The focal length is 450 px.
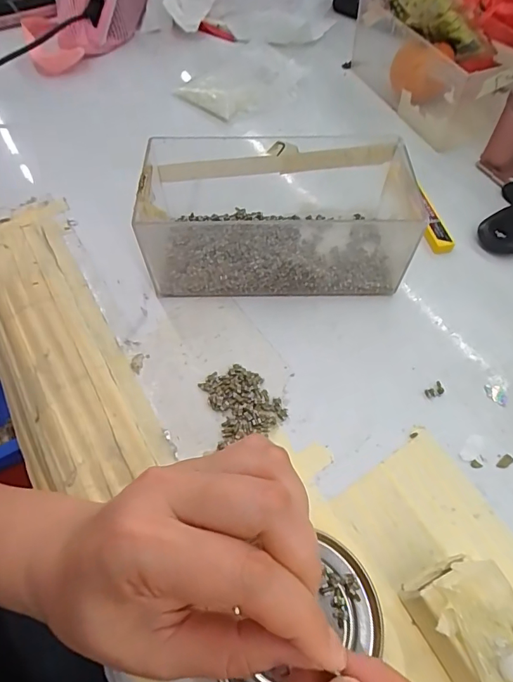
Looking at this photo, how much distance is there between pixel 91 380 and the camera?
27.9 cm

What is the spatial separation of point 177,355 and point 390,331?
146 mm

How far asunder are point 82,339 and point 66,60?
1.264 ft

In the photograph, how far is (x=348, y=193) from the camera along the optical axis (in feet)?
1.151

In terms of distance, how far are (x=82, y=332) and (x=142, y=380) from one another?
0.185 ft

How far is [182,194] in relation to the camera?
13.82 inches

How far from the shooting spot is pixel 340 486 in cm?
25.1

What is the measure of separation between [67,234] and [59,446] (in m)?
0.183

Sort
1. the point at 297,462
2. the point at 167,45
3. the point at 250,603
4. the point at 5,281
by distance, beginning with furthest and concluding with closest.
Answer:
the point at 167,45 → the point at 5,281 → the point at 297,462 → the point at 250,603

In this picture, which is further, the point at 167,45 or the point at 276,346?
the point at 167,45

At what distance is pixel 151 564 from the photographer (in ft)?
0.459

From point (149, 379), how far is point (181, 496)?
145 millimetres

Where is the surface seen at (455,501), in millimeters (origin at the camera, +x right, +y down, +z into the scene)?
(109, 88, 247)

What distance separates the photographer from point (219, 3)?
1.788 ft

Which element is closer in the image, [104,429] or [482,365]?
[104,429]

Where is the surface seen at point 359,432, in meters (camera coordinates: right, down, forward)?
(0.062, 0.055, 0.268)

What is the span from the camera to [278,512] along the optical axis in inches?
5.79

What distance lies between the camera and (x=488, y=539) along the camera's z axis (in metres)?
0.236

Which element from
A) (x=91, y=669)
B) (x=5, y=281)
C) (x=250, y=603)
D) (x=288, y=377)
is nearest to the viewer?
(x=250, y=603)

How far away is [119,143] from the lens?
0.536m

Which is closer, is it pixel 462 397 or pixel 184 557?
pixel 184 557

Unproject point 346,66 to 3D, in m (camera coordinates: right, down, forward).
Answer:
(0.103, -0.313, 0.505)

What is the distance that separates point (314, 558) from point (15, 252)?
1.040 ft
